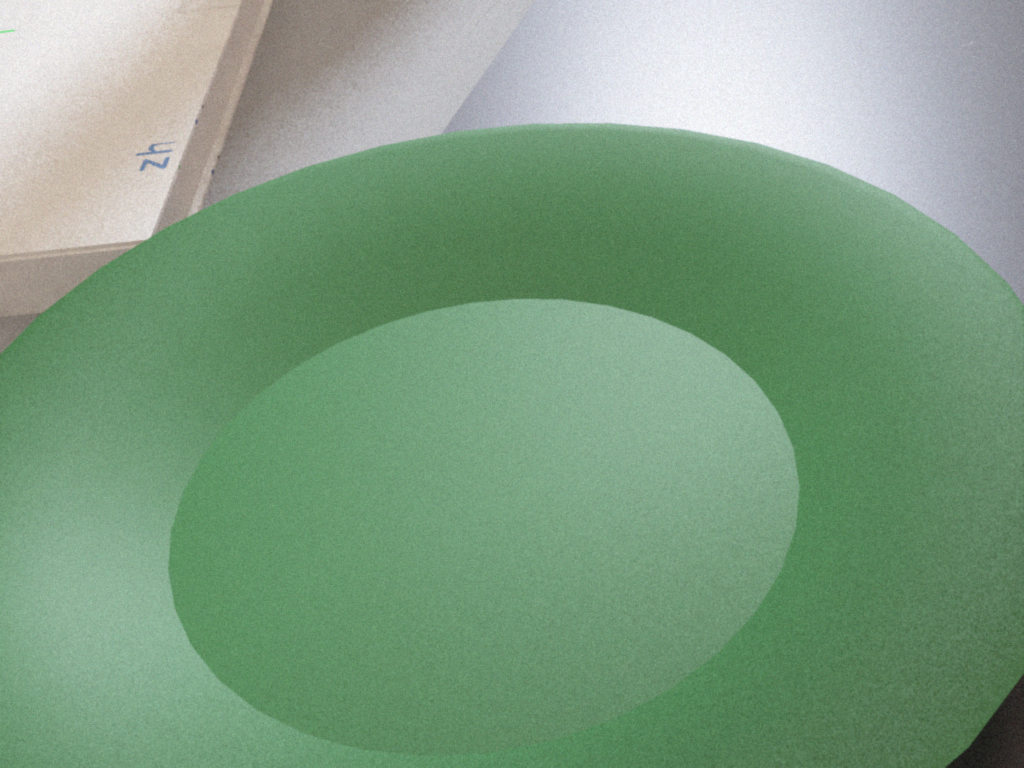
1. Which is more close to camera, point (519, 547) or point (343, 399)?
point (519, 547)
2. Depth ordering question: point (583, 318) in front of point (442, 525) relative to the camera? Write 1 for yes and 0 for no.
0
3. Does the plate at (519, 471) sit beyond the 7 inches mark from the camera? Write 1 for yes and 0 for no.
1
